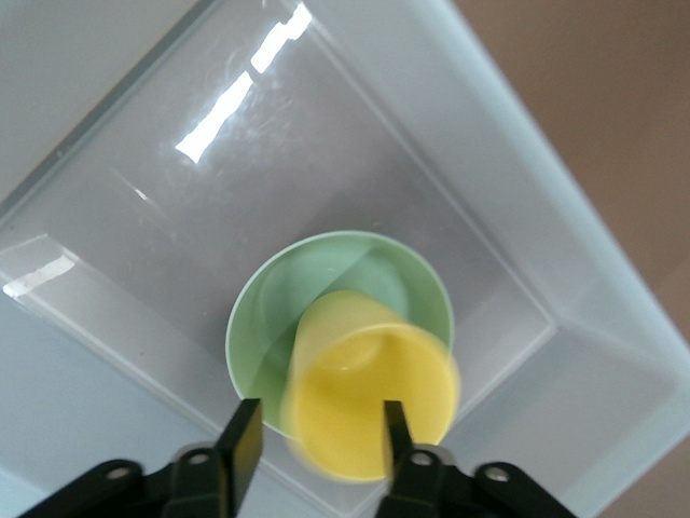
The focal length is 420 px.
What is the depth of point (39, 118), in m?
0.205
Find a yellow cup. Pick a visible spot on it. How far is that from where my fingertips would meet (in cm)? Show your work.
Where the fingertips would meet: pixel (322, 421), depth: about 16.4 cm
Yellow cup: pixel (360, 356), depth: about 26.0 cm
Forward = object depth - fingertip depth = 26.0 - 16.4 = 9.6 cm
Right of the fingertips: about 1.8 cm
Down from the fingertips: about -0.4 cm
Distance = sqrt(forward^2 + right^2 + down^2) = sqrt(9.6^2 + 1.8^2 + (-0.4)^2) = 9.8 cm
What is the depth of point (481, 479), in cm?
10.5
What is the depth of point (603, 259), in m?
0.215
